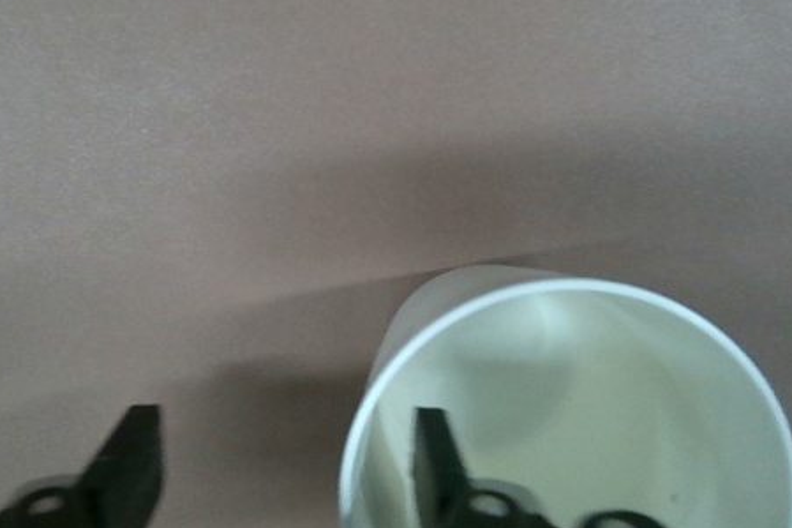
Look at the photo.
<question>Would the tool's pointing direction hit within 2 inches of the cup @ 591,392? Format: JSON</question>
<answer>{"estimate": false}</answer>
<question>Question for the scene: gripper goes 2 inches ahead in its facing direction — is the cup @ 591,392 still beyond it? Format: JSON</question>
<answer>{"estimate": false}</answer>
